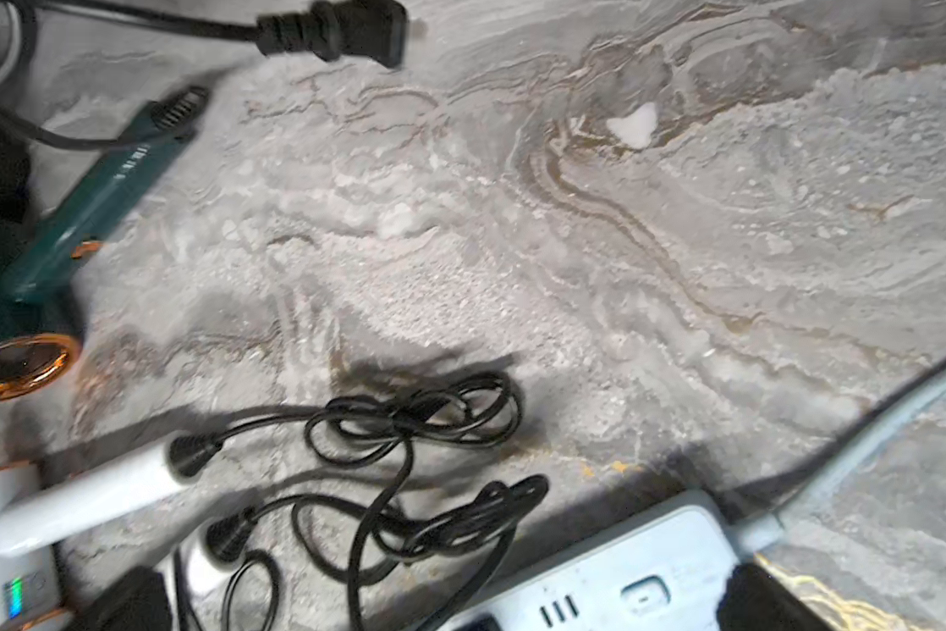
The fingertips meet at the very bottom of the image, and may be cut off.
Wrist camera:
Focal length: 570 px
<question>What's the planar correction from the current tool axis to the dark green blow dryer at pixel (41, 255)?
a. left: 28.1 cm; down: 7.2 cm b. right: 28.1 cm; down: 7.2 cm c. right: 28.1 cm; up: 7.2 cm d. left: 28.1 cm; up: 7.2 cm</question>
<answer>a. left: 28.1 cm; down: 7.2 cm</answer>
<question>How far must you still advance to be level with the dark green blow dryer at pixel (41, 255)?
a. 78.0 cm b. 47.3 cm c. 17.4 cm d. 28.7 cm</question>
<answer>d. 28.7 cm</answer>
